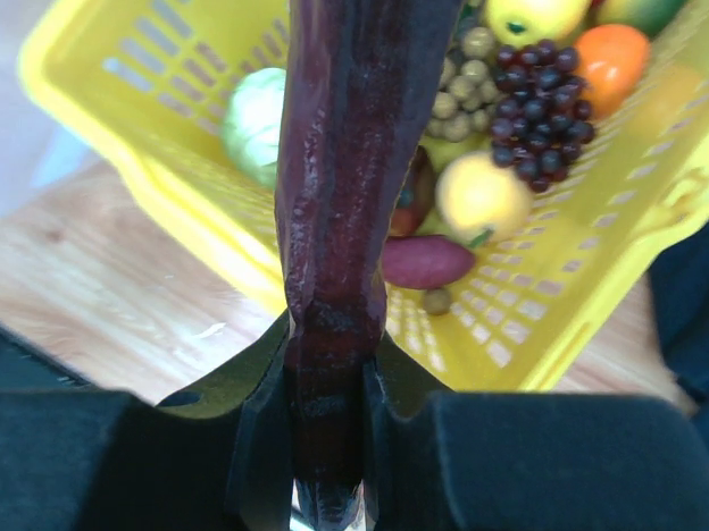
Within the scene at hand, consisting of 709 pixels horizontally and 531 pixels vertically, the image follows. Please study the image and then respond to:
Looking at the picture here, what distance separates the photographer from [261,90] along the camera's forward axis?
0.324m

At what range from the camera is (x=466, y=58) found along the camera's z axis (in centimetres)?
39.2

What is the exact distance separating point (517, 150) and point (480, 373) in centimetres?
19.7

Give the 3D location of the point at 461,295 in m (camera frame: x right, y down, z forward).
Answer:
(0.096, 0.027, 0.396)

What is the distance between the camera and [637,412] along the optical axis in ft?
0.108

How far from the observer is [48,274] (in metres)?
0.485

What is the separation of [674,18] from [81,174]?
0.600m

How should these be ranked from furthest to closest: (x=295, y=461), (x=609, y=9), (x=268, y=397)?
(x=609, y=9) > (x=295, y=461) > (x=268, y=397)

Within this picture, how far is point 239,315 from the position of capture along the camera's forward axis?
0.460 meters

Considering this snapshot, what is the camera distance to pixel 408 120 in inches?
2.80

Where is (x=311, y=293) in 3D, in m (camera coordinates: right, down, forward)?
(-0.009, 0.006, 0.089)

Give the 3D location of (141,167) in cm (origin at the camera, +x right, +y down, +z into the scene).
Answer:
(-10.8, -5.0, 22.2)

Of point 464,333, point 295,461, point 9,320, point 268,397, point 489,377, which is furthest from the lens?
point 9,320

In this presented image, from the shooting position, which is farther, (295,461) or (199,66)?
(199,66)

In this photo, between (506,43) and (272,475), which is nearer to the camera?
(272,475)

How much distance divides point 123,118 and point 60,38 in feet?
0.169

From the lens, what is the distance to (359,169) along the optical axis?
75mm

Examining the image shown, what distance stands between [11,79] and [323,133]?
616 millimetres

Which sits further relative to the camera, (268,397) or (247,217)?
(247,217)

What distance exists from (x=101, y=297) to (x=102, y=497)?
20.03 inches

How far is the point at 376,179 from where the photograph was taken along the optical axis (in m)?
0.076

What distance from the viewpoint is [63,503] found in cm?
3.2

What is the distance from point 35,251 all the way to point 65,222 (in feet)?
0.154
